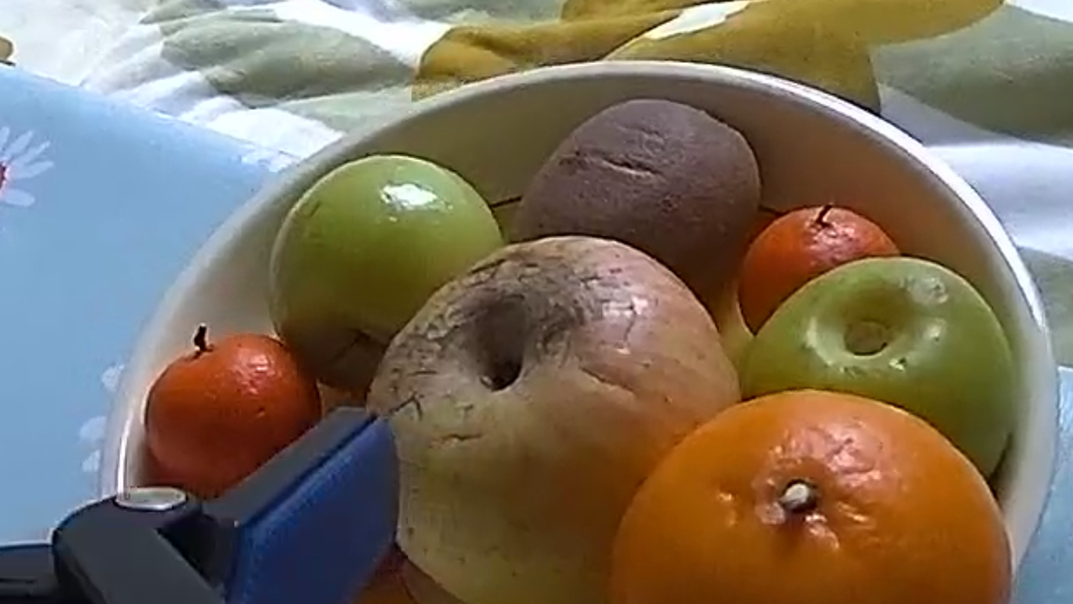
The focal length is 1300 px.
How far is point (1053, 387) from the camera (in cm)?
24.3
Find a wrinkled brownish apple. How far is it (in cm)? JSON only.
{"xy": [539, 426], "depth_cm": 20.9}
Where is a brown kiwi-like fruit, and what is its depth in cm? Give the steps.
Position in the image: (643, 167)
Opposite edges: (548, 154), (760, 221)
Size in pixels = √((760 − 548)² + (221 − 154)²) = 222 px
Actual size ≈ 5.1 cm
Distance = focal length × actual size / size in pixels = 1300 × 5.1 / 222 = 29.9 cm
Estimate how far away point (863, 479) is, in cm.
17.8
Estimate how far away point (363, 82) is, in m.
0.691
